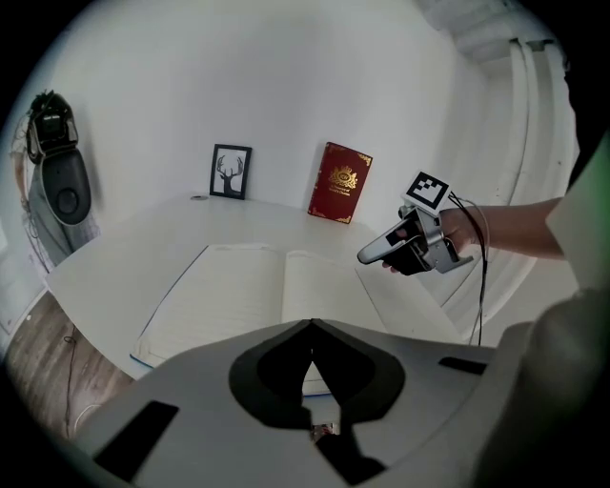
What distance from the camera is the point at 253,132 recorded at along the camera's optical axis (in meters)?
0.434

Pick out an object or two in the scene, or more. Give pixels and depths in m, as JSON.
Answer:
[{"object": "pages", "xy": [257, 291], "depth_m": 0.186}]

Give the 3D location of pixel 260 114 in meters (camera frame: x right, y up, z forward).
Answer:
(-0.170, 0.475, 0.402)

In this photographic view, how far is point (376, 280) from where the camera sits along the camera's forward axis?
0.912 ft

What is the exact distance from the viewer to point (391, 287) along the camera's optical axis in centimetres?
27.0

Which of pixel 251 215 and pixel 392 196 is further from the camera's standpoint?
pixel 392 196

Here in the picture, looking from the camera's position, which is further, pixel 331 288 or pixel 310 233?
pixel 310 233

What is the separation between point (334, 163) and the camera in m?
0.465

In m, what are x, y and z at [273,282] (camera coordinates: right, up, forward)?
(-0.052, -0.056, 0.208)

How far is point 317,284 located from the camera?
9.01 inches

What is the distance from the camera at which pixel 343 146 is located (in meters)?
0.436

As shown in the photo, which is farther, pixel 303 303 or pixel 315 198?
pixel 315 198

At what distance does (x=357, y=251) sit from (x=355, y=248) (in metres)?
0.013

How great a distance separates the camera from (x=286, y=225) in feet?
1.339

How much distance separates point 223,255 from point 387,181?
64.1 cm

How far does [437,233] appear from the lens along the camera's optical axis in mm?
163

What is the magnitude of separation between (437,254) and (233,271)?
1.021 feet
